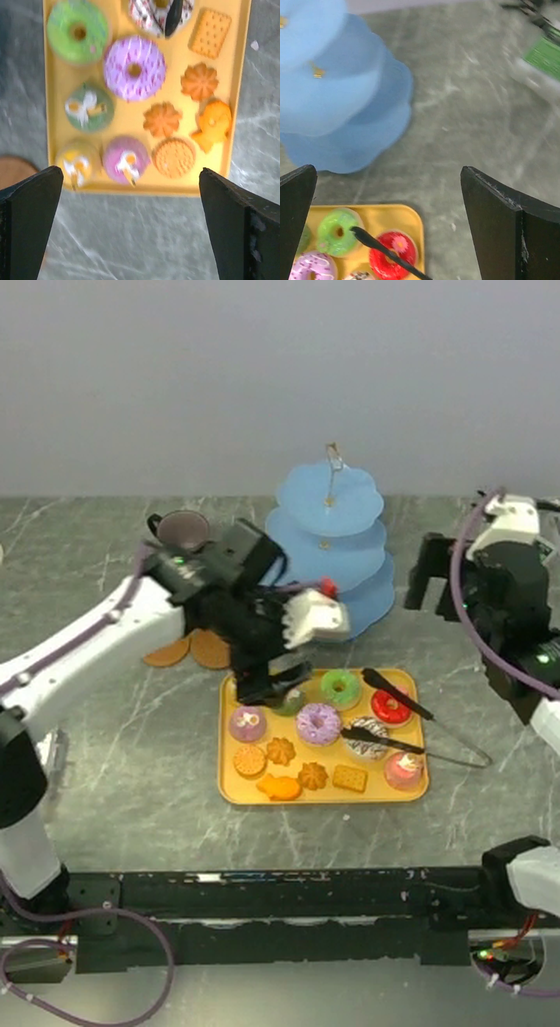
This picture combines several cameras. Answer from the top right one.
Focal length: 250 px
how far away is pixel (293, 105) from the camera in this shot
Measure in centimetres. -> 34.0 centimetres
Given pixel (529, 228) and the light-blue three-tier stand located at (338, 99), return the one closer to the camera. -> Pixel (529, 228)
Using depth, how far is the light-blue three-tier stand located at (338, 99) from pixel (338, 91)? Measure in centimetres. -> 1.4 centimetres
